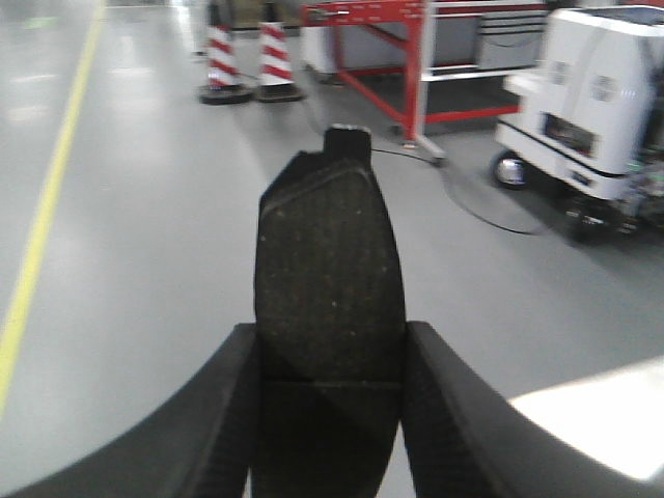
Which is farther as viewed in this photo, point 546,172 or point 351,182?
point 546,172

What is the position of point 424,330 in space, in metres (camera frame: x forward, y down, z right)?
(0.118, 0.022, 0.021)

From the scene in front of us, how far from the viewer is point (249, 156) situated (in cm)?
281.1

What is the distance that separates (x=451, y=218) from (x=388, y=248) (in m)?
2.18

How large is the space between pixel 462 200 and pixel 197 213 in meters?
1.20

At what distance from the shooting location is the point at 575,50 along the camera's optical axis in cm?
187.8

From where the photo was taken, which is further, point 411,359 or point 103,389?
point 103,389

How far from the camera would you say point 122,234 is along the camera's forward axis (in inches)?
81.90

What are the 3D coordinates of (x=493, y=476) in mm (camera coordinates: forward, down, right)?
(65, 31, 20)

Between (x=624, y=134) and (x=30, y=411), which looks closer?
(x=30, y=411)

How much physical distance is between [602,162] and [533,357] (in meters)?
0.82

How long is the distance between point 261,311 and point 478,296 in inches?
68.92

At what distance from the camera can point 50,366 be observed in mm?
1467

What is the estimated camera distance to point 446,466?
0.08 metres

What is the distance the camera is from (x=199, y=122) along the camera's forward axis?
3247mm

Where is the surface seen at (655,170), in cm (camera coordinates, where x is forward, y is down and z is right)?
(192.7, -23.6, 120.5)

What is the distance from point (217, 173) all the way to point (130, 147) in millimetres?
627

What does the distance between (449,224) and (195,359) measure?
1.21m

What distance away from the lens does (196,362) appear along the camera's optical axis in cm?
147.7

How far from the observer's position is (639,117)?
177.0 centimetres

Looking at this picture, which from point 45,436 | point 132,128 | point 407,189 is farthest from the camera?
point 132,128

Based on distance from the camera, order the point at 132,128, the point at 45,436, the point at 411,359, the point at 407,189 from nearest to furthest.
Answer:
the point at 411,359, the point at 45,436, the point at 407,189, the point at 132,128

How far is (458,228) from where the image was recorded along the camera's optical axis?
2.17 metres
